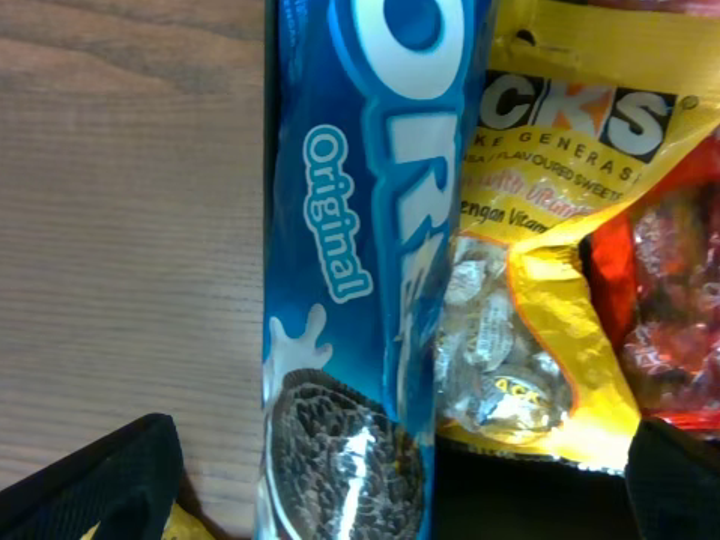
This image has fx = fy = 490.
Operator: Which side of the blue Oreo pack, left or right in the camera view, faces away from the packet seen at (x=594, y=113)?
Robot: Left
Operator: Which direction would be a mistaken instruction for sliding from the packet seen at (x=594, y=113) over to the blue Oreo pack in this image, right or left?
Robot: Right
